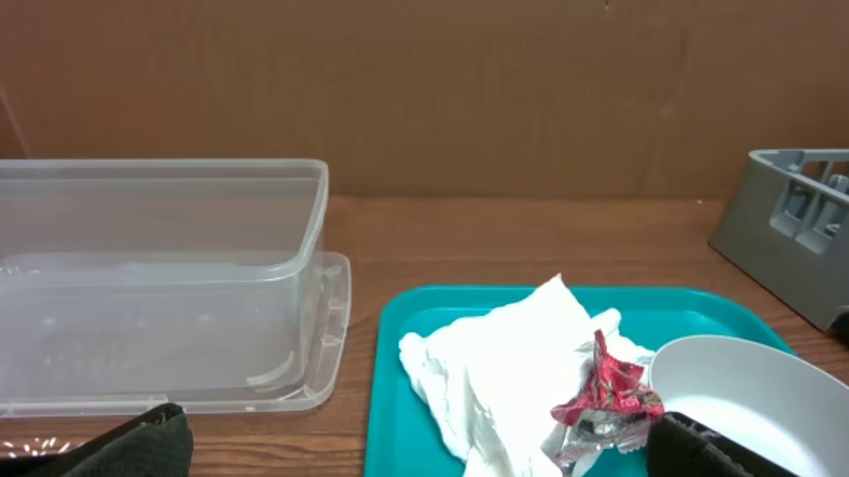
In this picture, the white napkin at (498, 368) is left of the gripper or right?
right
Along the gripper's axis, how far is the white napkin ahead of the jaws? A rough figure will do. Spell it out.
one hundred eighty millimetres
